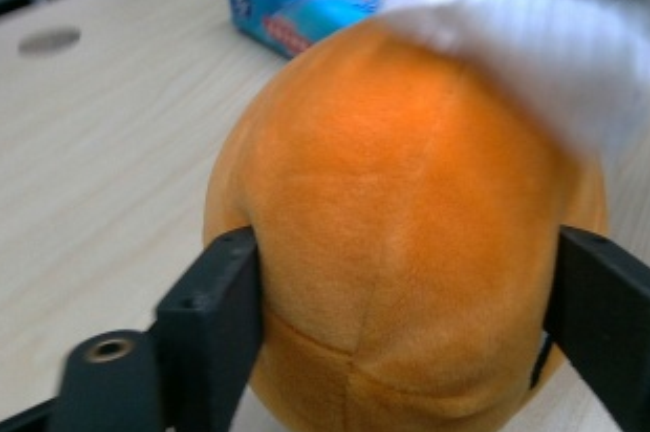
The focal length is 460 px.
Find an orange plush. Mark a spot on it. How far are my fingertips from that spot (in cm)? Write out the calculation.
Where the fingertips would meet: pixel (405, 254), depth ~ 11.4 cm
Orange plush: pixel (405, 187), depth ~ 7.9 cm
Ahead = object depth - fingertip depth = 7.9 - 11.4 = -3.5 cm
Right of the fingertips ~ -0.3 cm
Down from the fingertips ~ -1.4 cm
Straight-line distance = sqrt(ahead**2 + right**2 + down**2) = sqrt((-3.5)**2 + (-0.3)**2 + (-1.4)**2) = 3.8 cm
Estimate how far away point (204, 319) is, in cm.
6.4
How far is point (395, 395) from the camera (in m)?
0.079
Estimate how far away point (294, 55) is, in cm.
32.9
